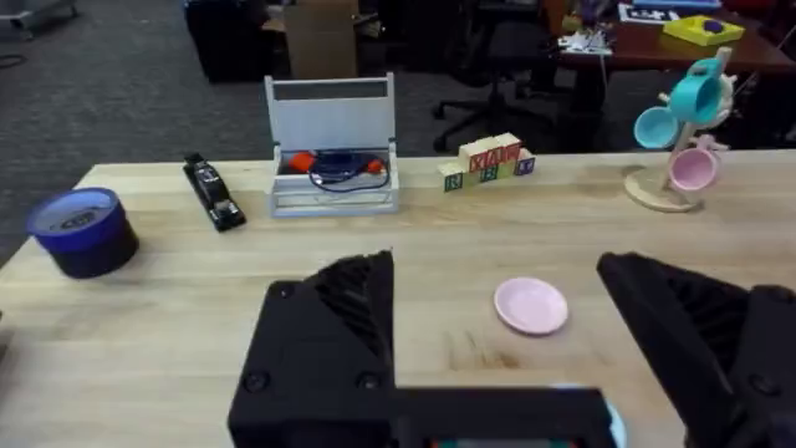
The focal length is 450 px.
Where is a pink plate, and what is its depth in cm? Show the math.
Position in the image: (529, 300)
Endpoints: (495, 306), (566, 306)
Size in pixels = 566 - 495 = 71 px
True size: about 7.7 cm
Depth = focal length * true size / size in pixels = 450 * 7.7 / 71 = 48.8 cm
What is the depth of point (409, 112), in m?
2.775
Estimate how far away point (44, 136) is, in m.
2.617
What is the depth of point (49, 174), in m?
2.303
